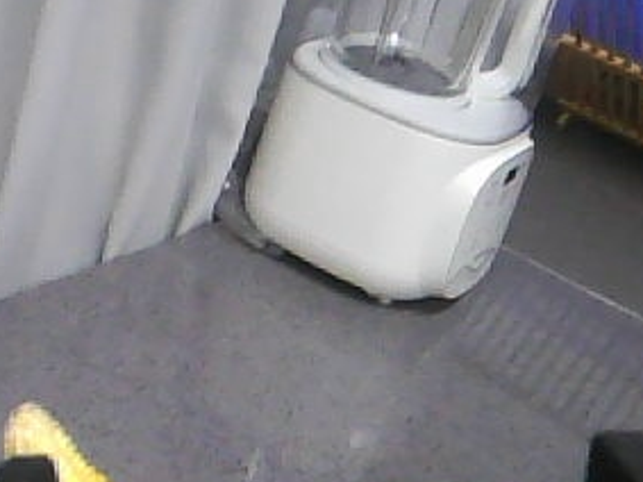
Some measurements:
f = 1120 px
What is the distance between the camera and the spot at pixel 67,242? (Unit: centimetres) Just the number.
82.3
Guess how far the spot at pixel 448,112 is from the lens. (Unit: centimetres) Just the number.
88.8
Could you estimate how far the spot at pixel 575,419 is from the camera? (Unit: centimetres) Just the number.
87.3
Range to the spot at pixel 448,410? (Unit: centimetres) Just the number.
82.8
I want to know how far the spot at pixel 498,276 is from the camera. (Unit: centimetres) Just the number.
106.1
